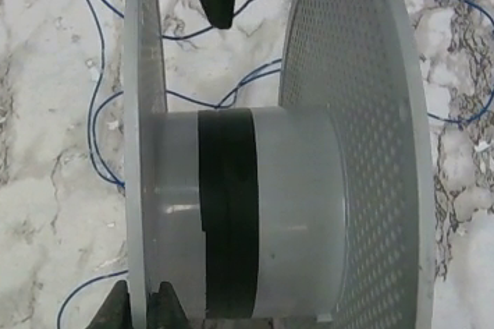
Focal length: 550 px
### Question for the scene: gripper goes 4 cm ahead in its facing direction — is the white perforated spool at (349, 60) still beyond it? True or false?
True.

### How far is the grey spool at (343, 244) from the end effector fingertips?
Roughly 64 mm.

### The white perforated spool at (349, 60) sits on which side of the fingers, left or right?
Confirmed: right.

